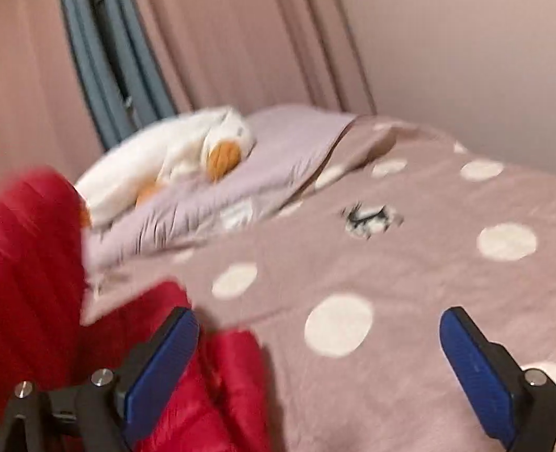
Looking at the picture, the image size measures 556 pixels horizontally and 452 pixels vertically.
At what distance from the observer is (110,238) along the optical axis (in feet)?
2.054

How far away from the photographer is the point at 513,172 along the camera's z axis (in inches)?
15.54

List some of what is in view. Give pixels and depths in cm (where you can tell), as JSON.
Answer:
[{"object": "dotted bedspread", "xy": [504, 298], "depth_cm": 23.3}, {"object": "white plush toy", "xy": [174, 152], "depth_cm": 81.5}, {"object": "jacket", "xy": [8, 298]}]

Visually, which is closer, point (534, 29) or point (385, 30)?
point (534, 29)

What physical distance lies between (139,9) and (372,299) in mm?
1507

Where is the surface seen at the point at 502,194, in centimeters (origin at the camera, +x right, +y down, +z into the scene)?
(30.7, -4.4, 36.4)

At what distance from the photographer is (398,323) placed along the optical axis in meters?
0.271

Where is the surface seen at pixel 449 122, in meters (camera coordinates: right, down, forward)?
(0.618, -0.386, 1.015)

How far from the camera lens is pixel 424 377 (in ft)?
0.692

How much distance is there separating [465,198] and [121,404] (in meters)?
0.456

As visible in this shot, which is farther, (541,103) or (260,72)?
(260,72)

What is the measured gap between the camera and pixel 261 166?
74.8 cm

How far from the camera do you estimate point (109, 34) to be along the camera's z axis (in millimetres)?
1170

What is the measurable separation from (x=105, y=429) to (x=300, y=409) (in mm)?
214

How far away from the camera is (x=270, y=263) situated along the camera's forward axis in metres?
0.454

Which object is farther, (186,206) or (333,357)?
(186,206)

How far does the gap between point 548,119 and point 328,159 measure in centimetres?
60.9

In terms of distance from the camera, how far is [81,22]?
3.515 feet
